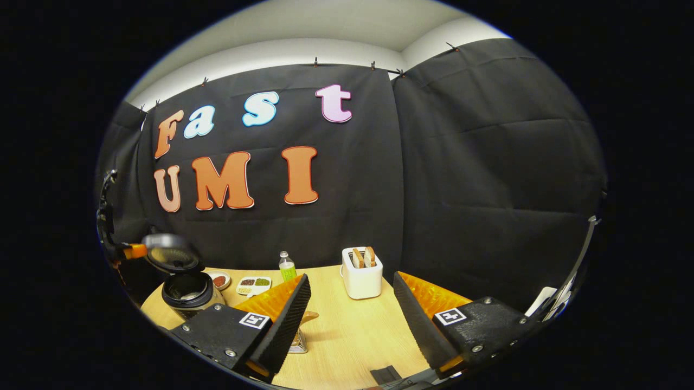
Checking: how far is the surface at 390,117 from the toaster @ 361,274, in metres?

0.941

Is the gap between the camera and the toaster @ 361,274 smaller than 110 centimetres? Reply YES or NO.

YES

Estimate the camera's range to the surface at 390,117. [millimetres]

909

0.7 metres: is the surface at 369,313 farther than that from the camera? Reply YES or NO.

NO

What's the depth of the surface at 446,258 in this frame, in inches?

27.7

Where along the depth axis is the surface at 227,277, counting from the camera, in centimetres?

63.3

